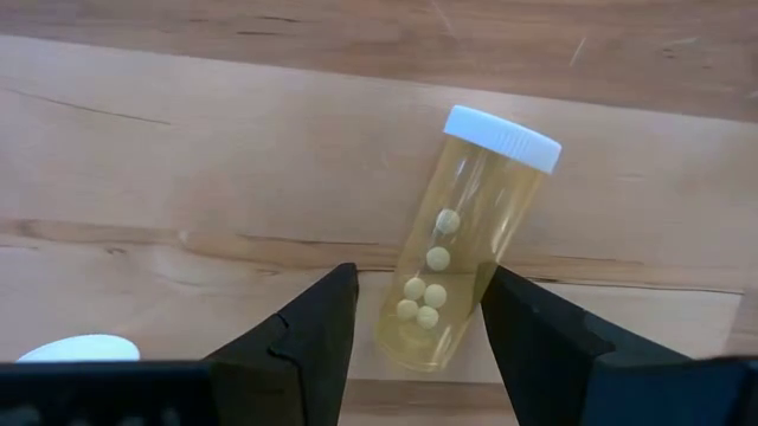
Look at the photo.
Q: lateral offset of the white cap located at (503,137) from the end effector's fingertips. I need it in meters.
It comes to 0.019m to the right.
